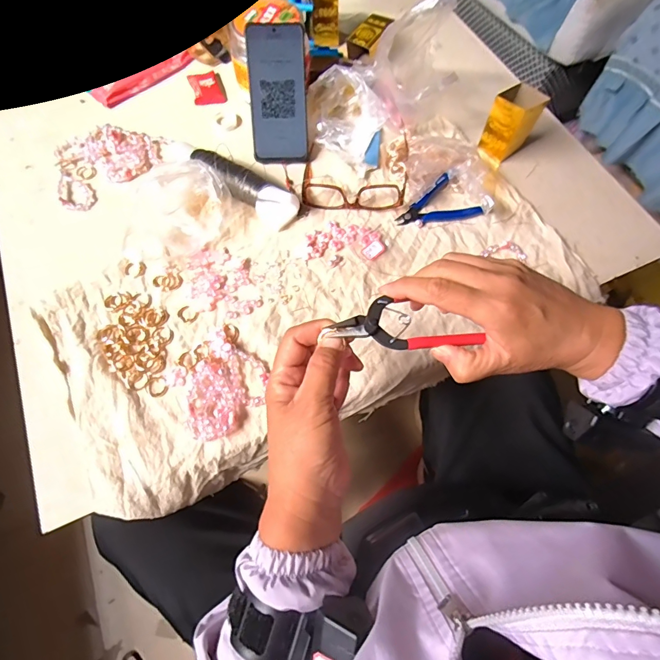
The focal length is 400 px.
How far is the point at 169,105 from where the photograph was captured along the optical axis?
0.595 metres

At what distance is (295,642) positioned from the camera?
0.826ft

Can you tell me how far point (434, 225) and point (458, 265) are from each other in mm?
240

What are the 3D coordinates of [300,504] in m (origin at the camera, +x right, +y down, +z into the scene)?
(-0.019, 0.114, 0.262)

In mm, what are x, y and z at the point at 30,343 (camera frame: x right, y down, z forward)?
(-329, 14, 441)

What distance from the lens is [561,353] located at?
293 millimetres

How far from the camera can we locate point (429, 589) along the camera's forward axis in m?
0.250

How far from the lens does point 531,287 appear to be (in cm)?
29.0

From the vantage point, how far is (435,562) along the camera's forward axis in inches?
10.43

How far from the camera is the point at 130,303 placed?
0.467 m

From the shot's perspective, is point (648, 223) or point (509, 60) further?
point (509, 60)

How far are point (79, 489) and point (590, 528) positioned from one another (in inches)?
16.63

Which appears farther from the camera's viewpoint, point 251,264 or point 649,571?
point 251,264

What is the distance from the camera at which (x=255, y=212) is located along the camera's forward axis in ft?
1.704

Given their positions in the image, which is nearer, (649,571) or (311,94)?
(649,571)

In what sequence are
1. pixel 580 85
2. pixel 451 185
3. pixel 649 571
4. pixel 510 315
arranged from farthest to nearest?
1. pixel 580 85
2. pixel 451 185
3. pixel 510 315
4. pixel 649 571

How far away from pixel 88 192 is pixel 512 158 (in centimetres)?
58.2

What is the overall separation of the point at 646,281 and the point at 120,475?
1227 millimetres

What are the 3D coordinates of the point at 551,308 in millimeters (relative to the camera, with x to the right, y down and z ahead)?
(159, -15, 289)

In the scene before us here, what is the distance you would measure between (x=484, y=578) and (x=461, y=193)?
45.7cm

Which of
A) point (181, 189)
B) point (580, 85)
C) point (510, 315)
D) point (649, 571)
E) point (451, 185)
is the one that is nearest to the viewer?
point (649, 571)

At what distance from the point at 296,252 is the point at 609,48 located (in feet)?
3.395

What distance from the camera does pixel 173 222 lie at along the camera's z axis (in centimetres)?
49.4
